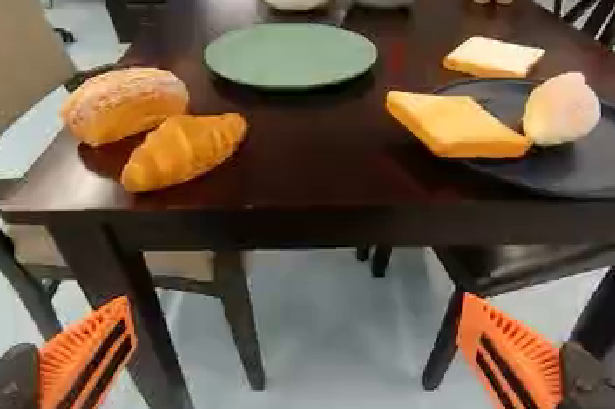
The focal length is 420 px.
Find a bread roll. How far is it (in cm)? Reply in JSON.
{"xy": [126, 105], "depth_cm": 44.3}
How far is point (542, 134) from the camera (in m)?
0.410
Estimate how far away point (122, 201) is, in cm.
38.1
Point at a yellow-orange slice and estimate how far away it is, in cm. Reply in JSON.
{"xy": [455, 124], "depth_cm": 41.5}
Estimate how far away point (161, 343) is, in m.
0.574
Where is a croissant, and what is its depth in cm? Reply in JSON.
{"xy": [185, 152], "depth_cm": 38.7}
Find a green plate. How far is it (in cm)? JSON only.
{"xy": [293, 56], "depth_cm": 62.6}
